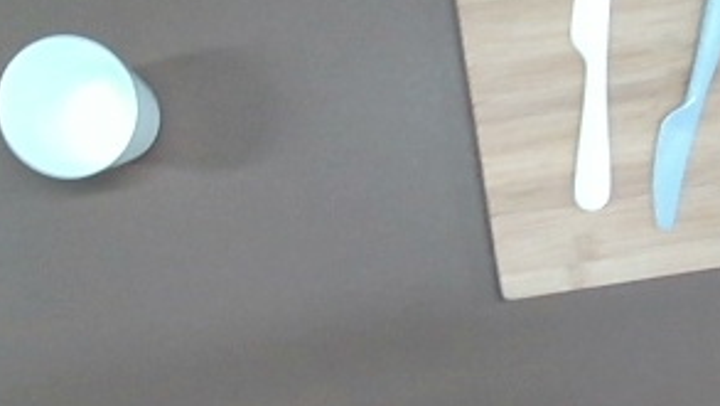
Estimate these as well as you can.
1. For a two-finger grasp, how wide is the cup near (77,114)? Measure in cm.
8.1 cm, roughly.
